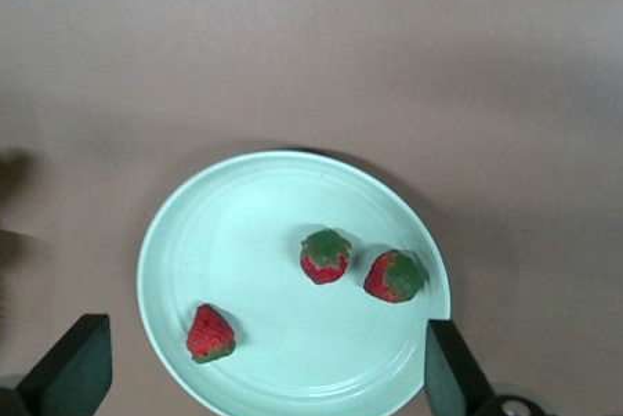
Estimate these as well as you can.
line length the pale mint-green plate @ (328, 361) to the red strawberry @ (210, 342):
3 inches.
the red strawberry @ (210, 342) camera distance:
14 inches.
